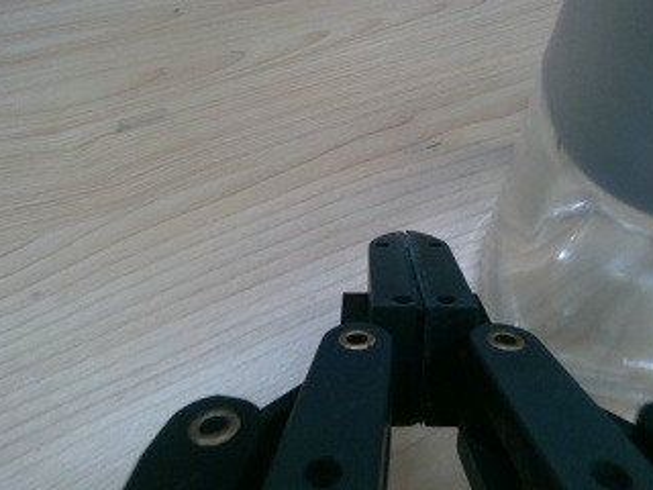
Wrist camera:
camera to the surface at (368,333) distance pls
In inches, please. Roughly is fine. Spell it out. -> Three inches.
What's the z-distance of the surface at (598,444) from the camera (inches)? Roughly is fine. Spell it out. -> Two inches.
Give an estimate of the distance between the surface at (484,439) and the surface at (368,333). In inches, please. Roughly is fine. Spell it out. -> One inch.
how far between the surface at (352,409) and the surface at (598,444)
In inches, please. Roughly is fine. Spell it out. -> One inch.
